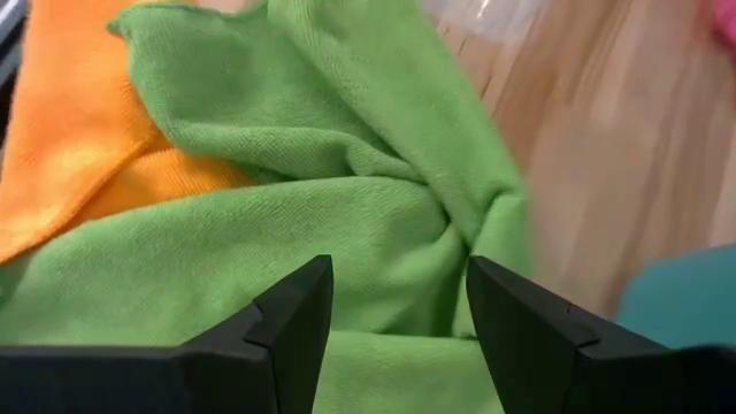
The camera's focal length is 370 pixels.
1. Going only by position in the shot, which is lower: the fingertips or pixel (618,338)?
Pixel (618,338)
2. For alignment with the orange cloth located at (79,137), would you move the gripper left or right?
Left
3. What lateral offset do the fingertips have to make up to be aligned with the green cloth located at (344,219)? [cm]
2 centimeters left
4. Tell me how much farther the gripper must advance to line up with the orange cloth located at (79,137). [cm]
Approximately 7 centimeters
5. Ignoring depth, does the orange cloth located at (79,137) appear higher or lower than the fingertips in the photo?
Higher
